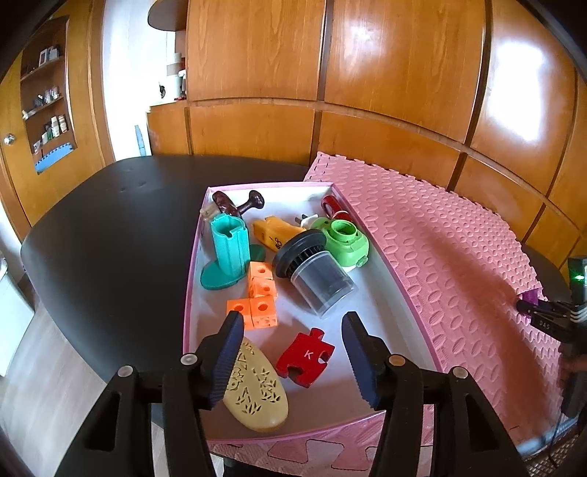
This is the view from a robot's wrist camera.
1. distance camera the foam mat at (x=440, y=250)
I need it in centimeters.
Approximately 29.5 centimeters.
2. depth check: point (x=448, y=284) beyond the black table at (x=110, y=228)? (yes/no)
No.
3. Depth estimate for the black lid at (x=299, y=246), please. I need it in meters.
Approximately 0.188 meters.
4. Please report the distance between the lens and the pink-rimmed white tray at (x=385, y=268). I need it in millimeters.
Approximately 218 millimeters.
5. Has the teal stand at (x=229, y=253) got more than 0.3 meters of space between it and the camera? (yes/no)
No.
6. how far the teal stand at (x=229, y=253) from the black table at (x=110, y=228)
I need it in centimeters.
Approximately 32.2 centimeters.
